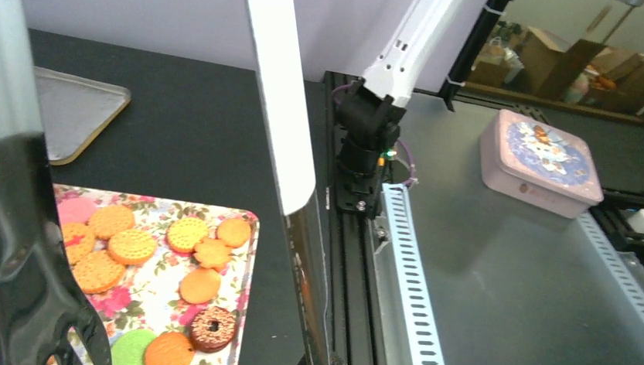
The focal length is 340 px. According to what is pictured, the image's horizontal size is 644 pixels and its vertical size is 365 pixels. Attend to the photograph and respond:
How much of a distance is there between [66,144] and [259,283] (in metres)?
0.34

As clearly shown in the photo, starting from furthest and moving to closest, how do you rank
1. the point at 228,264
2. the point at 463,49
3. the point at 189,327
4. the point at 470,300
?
1. the point at 463,49
2. the point at 470,300
3. the point at 228,264
4. the point at 189,327

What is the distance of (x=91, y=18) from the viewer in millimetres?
680

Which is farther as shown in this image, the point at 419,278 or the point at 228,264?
the point at 419,278

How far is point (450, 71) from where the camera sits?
778 millimetres

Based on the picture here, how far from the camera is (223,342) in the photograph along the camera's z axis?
0.33m

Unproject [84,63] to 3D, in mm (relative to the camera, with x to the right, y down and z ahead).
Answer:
(-431, -216, 607)

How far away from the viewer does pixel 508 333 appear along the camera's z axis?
422 mm

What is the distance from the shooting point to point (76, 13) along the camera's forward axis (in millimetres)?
671

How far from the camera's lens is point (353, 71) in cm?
78.4

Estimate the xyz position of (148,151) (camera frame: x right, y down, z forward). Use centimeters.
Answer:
(-25.8, -4.7, 49.9)

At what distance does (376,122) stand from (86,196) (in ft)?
1.25

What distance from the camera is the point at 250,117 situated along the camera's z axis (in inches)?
23.83

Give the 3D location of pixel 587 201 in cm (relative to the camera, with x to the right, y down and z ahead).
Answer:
(45.4, 3.2, 56.7)

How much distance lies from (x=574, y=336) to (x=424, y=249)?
222 millimetres

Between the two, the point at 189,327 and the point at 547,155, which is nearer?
the point at 189,327

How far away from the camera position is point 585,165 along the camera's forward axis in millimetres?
621

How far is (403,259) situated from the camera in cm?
46.7

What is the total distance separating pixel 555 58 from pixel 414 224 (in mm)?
3029

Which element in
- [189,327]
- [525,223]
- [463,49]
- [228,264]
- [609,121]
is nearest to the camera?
[189,327]

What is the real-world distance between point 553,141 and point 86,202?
30.96 inches

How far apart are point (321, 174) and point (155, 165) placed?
247mm

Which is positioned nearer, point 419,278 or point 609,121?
point 419,278
